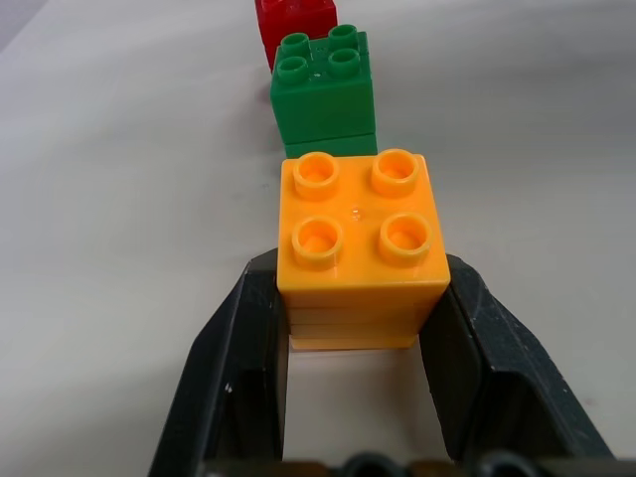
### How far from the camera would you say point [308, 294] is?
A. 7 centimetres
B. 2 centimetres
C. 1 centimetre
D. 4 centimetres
A. 7 centimetres

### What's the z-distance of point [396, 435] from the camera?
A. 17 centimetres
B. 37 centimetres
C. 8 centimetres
C. 8 centimetres

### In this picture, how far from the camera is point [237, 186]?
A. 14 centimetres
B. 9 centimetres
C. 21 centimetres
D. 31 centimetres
A. 14 centimetres

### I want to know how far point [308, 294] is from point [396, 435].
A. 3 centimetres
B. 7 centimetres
A. 3 centimetres

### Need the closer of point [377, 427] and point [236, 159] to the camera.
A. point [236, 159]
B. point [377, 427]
B. point [377, 427]

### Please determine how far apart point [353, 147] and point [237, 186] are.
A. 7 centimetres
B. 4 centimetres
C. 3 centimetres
B. 4 centimetres

